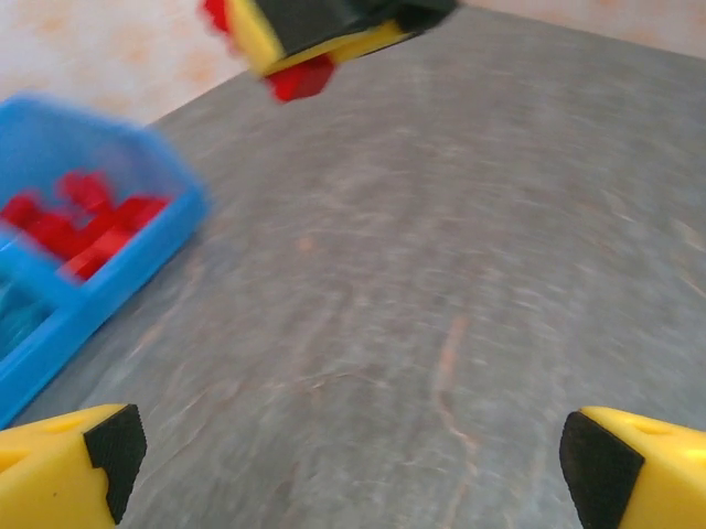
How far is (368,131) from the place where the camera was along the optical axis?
540 millimetres

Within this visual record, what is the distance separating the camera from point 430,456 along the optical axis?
11.91 inches

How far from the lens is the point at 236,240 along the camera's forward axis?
45.0 centimetres

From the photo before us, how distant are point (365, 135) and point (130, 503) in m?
0.441

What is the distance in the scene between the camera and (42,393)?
36.3 cm

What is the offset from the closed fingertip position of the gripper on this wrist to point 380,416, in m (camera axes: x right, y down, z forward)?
(0.023, 0.078, 0.230)

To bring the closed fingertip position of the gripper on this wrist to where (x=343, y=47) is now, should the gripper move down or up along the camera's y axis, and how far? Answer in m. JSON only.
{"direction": "up", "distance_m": 0.137}

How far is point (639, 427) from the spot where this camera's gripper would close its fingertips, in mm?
55

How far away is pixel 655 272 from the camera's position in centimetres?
37.4

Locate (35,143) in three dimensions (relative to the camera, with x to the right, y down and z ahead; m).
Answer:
(-0.347, -0.135, 0.477)

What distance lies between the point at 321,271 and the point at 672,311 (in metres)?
0.298

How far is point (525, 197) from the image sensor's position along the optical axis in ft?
1.455

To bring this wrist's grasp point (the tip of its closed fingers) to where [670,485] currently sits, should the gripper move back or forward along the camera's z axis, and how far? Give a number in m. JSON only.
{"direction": "back", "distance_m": 0.030}

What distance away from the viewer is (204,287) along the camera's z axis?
0.416 m

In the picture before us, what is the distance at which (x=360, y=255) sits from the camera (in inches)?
16.56

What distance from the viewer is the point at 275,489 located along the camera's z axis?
299 mm

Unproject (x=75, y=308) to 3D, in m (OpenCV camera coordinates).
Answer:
(-0.218, 0.034, 0.344)

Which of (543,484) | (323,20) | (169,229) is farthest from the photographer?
(169,229)

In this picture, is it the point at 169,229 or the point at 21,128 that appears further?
the point at 21,128

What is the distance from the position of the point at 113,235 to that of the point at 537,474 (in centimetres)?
41.7

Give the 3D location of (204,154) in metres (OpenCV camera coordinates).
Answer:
(-0.181, -0.140, 0.548)

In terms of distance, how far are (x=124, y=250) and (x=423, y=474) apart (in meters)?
0.304

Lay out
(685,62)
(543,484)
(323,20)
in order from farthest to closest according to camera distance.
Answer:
(685,62), (543,484), (323,20)

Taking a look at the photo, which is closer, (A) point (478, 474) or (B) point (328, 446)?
(A) point (478, 474)

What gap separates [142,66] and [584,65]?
1.947ft

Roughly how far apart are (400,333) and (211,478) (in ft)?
0.592

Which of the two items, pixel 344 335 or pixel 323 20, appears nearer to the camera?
pixel 323 20
